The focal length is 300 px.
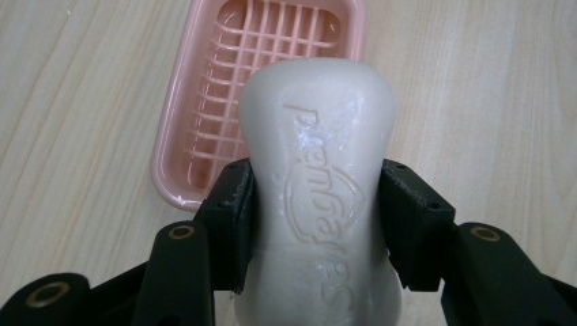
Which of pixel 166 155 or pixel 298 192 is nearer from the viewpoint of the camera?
pixel 298 192

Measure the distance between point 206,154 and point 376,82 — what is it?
94mm

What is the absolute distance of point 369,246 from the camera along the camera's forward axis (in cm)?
7.3

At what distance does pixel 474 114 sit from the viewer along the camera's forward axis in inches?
6.40

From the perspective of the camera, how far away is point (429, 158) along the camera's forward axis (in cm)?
16.0

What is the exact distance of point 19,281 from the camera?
6.09 inches

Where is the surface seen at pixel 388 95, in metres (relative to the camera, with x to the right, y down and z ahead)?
(0.028, -0.019, 0.082)

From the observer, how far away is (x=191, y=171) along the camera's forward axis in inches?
5.62

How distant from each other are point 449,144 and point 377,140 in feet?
0.344

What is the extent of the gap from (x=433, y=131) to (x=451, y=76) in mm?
34

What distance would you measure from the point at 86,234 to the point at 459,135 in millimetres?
209

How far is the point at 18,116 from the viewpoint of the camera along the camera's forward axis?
168 millimetres

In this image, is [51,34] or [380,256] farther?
[51,34]

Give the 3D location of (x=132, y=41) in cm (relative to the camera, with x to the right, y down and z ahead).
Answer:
(-9.2, -7.2, 17.3)

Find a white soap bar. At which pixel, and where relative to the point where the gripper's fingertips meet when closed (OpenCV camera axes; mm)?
(320, 169), offset (-2, -6, -41)

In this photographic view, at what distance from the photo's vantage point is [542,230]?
153 millimetres

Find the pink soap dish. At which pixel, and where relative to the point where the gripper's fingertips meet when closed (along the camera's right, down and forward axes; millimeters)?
[204, 136], offset (-51, -21, 33)

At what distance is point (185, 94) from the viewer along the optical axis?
13.8 centimetres

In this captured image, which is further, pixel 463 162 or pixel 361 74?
pixel 463 162
